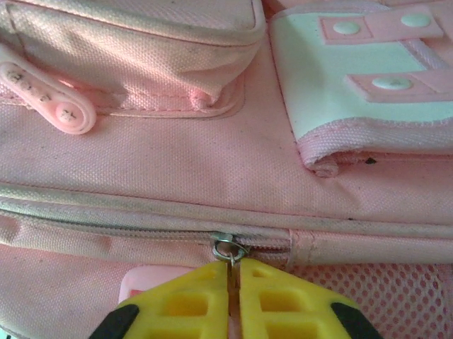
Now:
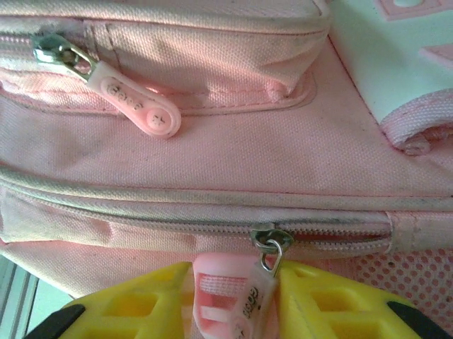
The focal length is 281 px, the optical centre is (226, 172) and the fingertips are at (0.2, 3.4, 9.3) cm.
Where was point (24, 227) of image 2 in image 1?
out of view
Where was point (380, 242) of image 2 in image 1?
[280, 255]
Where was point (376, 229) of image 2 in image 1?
[277, 244]
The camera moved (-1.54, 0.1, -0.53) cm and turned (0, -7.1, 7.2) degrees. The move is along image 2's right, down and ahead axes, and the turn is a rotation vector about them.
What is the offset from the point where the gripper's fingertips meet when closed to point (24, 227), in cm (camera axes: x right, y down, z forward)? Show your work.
Match in image 1: out of view, so can't triangulate
Depth by eye ~ 10.6 cm
Right of the camera = (x - centre x) * depth / focal length = (24 - 226) * 10.6 / 281 = -7.6 cm
Down from the camera = (y - centre y) * depth / focal length = (227 - 172) * 10.6 / 281 = 2.1 cm
From the fingertips = (right, down, depth) - fingertips = (-7.6, 2.1, 10.6) - (0.2, 3.4, 9.3) = (-7.8, -1.3, 1.3) cm
Between the fingers? no
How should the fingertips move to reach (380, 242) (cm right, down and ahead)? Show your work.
Match in image 1: (280, 255)
Lens distortion: small
Without the rotation = (280, 255) rotated by (0, 7.1, -7.2) degrees = (328, 248)
Disparity in x = 328 - 380 = -52 px
Pixels from centre = 328 - 226 = 102 px
Depth = (focal length * move right - pixels from centre * move ahead) / disparity = (281 * (-1.54) - 102 * (-0.53)) / (-52) = (-432.74 - (-54.06)) / (-52) = -378.68 / (-52) = 7.3 cm
Right of the camera = (x - centre x) * depth / focal length = (380 - 226) * 7.3 / 281 = 4.0 cm
Down from the camera = (y - centre y) * depth / focal length = (242 - 172) * 7.3 / 281 = 1.8 cm
From the fingertips = (right, down, depth) - fingertips = (4.0, 1.8, 7.3) - (0.2, 3.4, 9.3) = (3.8, -1.6, -2.0) cm
Between the fingers? no
